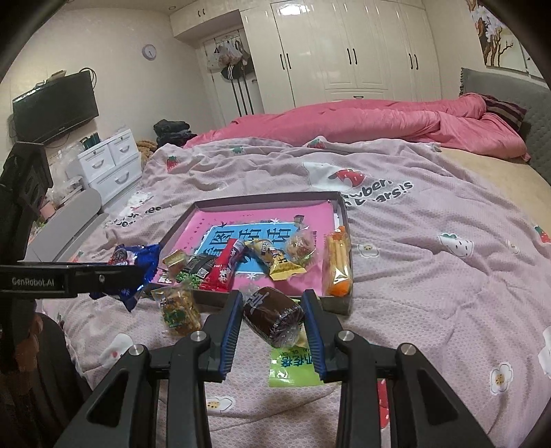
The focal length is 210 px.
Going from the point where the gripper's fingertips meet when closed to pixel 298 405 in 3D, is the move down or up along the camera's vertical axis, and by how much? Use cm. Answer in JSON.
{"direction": "down", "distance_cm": 10.8}

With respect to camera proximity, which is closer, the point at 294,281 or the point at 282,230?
the point at 294,281

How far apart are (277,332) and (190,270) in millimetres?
212

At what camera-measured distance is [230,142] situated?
27.17 inches

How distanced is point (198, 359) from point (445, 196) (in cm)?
45.0

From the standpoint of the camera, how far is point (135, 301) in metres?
0.145

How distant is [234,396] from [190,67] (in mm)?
3616

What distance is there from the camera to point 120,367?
5.1 centimetres

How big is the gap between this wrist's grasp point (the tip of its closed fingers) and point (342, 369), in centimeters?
7.0

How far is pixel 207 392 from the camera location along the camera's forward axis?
0.164m

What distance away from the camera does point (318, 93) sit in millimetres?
2075

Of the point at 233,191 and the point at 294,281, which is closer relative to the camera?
the point at 294,281

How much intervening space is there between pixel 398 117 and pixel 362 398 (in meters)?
0.941

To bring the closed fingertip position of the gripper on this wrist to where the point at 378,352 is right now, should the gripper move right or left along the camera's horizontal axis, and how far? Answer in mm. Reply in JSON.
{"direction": "right", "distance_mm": 42}

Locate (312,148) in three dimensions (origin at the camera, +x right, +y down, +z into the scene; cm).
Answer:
(11.7, -27.3, 57.7)

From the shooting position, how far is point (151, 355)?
6.6 cm

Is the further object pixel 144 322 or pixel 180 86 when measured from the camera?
pixel 180 86

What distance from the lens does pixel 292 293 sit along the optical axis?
0.816 ft

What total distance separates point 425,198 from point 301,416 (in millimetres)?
383

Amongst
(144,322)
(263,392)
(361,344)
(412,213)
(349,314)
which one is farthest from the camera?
(412,213)

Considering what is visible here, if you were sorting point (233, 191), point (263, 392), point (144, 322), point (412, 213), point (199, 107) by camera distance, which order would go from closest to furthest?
point (263, 392)
point (144, 322)
point (412, 213)
point (233, 191)
point (199, 107)

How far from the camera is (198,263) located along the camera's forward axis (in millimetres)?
285

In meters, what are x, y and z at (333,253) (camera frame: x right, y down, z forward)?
(0.067, 0.014, 0.229)

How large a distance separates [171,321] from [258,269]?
0.136 metres

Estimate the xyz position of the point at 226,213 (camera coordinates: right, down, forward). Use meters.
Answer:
(-0.096, -0.057, 0.427)

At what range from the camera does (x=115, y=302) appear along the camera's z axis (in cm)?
27.1

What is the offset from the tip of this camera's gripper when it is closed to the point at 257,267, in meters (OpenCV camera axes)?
(-0.023, 0.001, 0.163)
